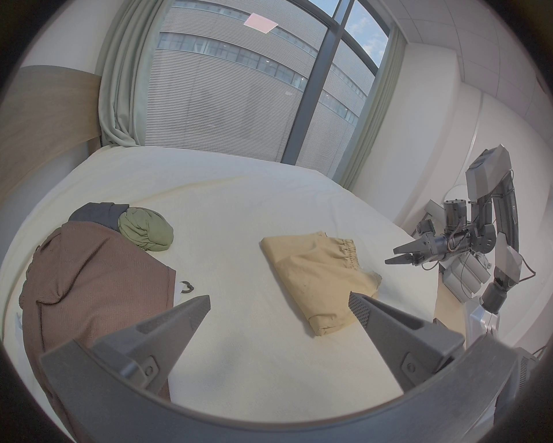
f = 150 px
depth of the surface at (359, 185)
Give it in cm. Return JSON.
Answer:
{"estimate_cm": 190.5}
For this image, determine the depth of the surface at (215, 247). Give it in cm. Return JSON.
Answer:
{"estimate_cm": 30.5}
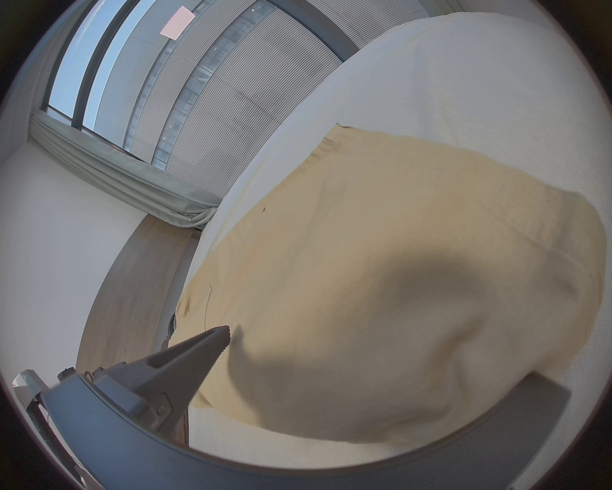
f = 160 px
depth of the surface at (326, 122)
Give it in cm. Return JSON.
Answer:
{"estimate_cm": 23.8}
For this image, determine the depth of the surface at (230, 167). Give it in cm. Return JSON.
Answer:
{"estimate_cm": 100.0}
